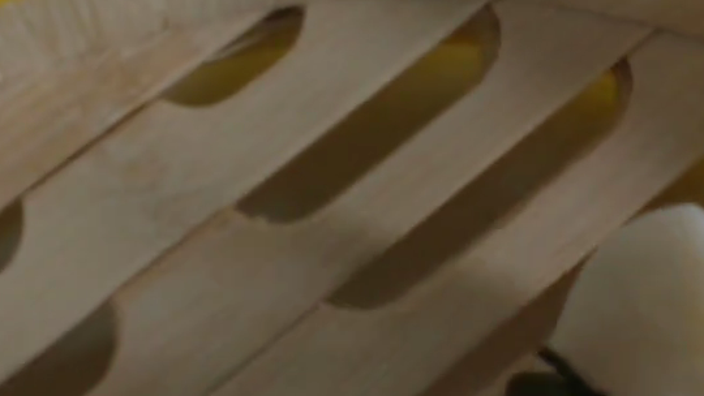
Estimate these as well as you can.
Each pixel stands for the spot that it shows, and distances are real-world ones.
The distance separating the spot at (529, 297) and the spot at (604, 192) is roughly 0.6 in.
The picture puts the spot at (85, 378) at a depth of 4.9 in.
From the viewpoint of this photo, the spot at (31, 171) is 4.9 in away.
The z-distance from the camera to the spot at (604, 192) is 5.4 in.
